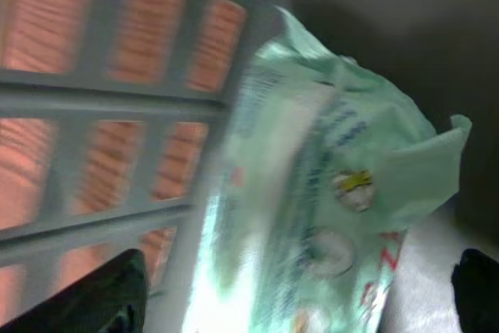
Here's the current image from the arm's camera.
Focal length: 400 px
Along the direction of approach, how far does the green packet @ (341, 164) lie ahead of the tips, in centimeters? Close to 0.6 centimeters.
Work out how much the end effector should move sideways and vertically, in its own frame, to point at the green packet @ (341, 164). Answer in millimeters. It's 11 millimeters right and 27 millimeters up.
